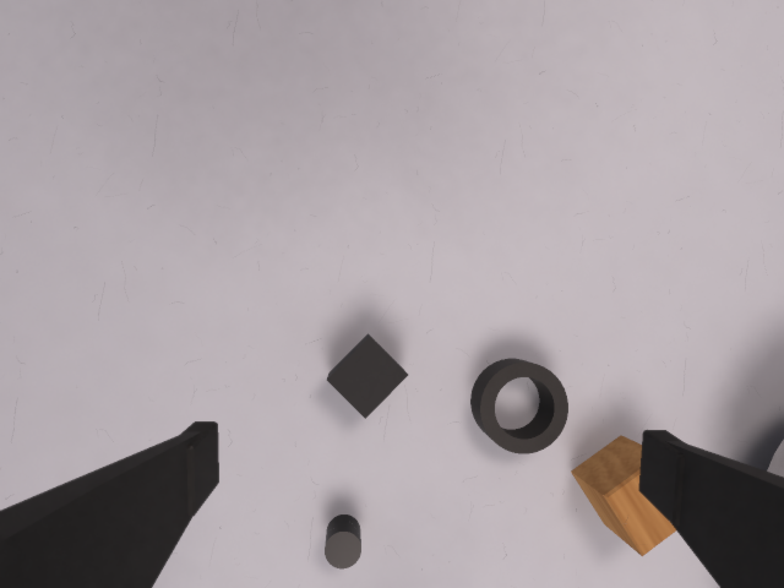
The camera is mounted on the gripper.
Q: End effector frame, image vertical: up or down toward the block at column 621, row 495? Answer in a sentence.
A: Pointing the TCP at the block at column 621, row 495 means moving it in the image down.
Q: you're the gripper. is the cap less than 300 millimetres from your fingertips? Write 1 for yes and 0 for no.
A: 1
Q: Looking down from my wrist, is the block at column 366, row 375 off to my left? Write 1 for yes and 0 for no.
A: 1
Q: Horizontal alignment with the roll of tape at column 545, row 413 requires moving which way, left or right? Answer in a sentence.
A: Relative to my fingers, the roll of tape is on my right.
